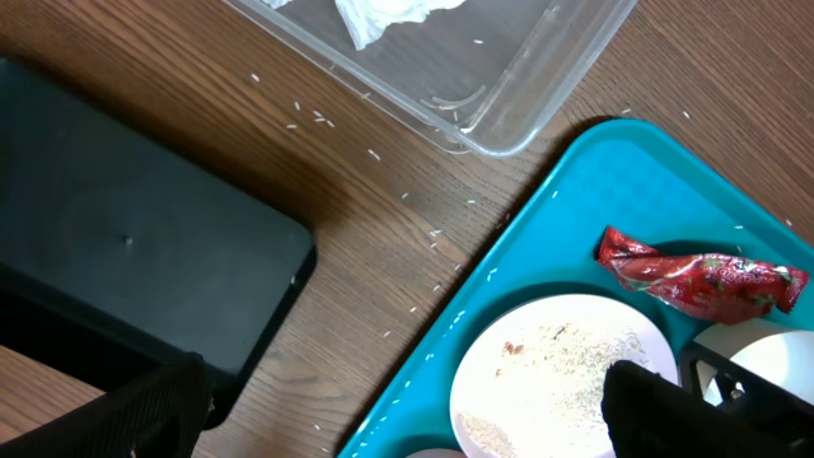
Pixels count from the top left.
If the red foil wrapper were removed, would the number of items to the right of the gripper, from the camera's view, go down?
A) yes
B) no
A
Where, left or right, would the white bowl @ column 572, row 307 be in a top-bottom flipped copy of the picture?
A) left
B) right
B
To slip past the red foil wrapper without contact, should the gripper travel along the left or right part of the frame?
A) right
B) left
B
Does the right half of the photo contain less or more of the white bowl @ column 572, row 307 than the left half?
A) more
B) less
A
